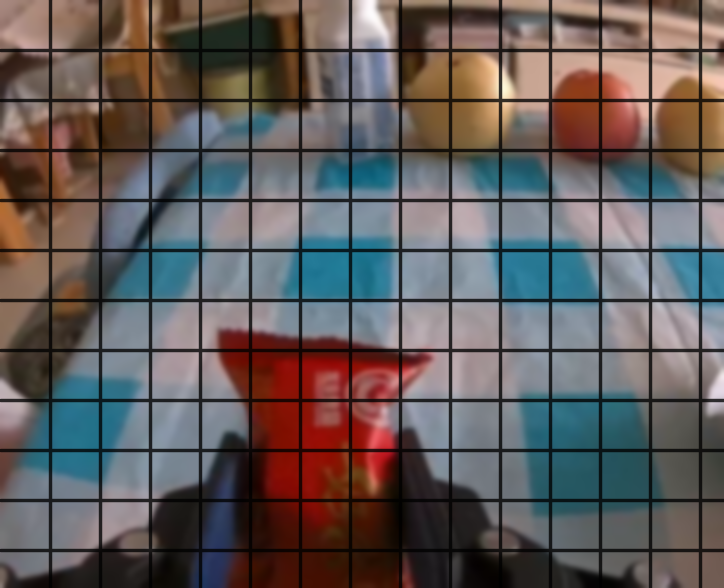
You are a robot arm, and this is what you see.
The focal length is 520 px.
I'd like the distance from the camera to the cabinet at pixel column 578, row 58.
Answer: Estimated at 1207 millimeters.
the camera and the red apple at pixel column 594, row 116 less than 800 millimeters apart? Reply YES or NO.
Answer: YES
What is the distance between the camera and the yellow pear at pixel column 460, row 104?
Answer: It's 342 millimeters away.
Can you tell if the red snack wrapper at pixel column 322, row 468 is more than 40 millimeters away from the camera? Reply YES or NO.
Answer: YES
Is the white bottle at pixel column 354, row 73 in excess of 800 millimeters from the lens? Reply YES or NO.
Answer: NO
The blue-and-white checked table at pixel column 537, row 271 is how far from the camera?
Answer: About 268 millimeters.
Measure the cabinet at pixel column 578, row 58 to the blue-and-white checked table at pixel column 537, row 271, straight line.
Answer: Roughly 1238 millimeters.
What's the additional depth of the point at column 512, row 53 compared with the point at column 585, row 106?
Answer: Approximately 874 millimeters.
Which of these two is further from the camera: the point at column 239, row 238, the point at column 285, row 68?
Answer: The point at column 285, row 68 is further.
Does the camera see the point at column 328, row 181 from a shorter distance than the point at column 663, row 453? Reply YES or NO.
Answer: NO
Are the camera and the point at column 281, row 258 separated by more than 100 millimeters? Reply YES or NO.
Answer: YES
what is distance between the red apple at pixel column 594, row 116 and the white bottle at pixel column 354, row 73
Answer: Estimated: 179 millimeters.
